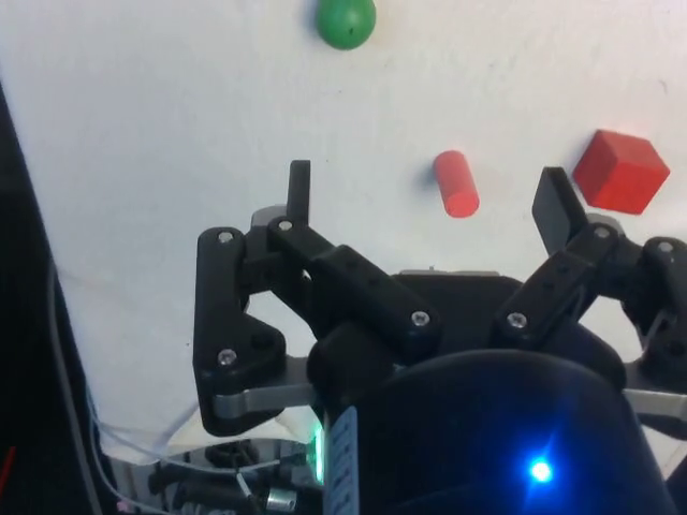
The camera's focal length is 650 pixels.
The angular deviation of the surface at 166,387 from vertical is 90°.
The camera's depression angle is 49°.
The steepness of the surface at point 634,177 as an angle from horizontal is 2°.
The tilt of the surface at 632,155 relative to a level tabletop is 87°.
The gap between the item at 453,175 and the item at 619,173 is 9.7 cm.
